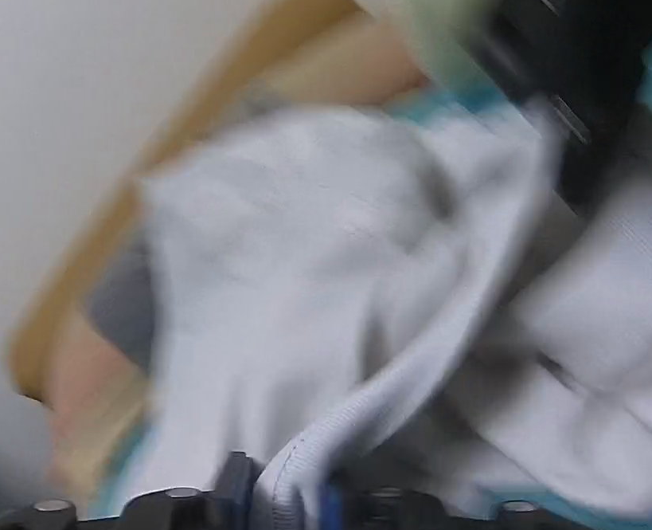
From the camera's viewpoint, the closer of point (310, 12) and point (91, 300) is point (91, 300).
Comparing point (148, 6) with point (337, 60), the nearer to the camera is point (337, 60).
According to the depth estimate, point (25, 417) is 1040mm from the camera.
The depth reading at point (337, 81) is 610mm.
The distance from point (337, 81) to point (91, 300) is 372mm.
